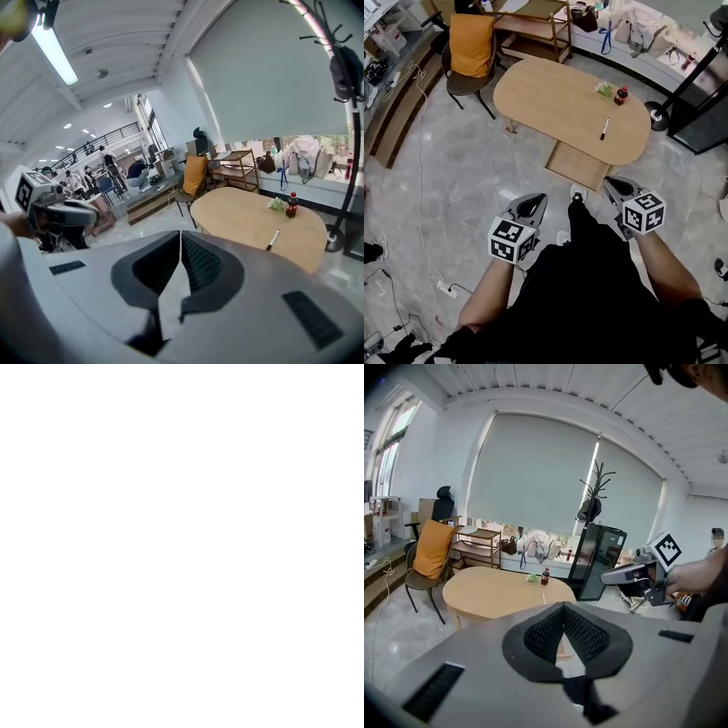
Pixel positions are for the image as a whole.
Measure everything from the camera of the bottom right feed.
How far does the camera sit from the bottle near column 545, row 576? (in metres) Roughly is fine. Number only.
0.87
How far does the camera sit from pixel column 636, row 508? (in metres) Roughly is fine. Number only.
1.53
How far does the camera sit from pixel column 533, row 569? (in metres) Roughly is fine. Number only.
1.63
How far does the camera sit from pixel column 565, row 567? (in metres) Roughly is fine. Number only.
1.64
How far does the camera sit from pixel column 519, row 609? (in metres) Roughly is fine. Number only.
0.62
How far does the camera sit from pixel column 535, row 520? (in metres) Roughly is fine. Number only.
1.62
